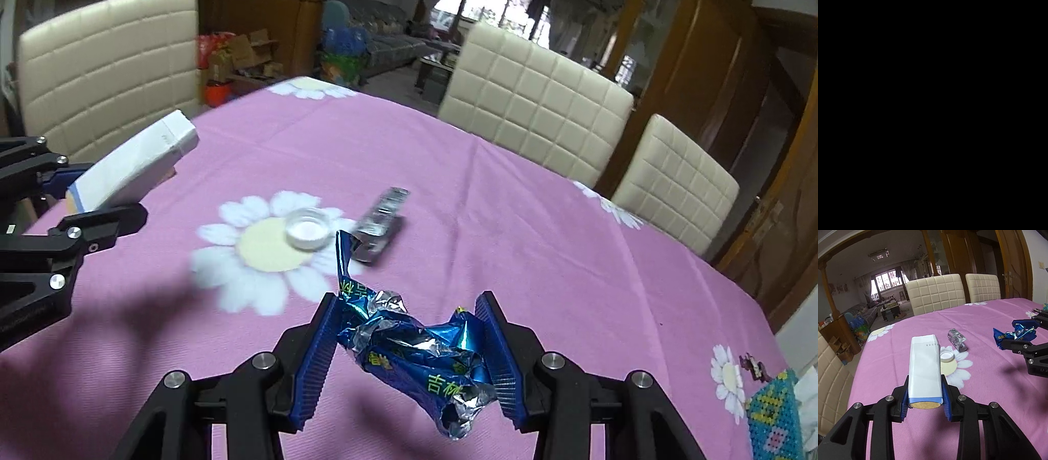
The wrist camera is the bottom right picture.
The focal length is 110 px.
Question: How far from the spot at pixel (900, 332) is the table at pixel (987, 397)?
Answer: 38 cm

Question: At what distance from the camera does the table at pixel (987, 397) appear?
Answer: 16 cm

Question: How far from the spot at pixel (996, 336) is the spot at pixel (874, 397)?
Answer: 27 cm

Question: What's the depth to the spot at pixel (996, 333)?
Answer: 17 cm

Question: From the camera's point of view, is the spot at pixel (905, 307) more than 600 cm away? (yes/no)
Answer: No

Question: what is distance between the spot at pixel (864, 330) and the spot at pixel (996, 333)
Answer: 262 cm

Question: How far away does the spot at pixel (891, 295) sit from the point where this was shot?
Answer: 490 cm

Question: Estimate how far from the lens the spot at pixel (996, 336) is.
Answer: 17 cm

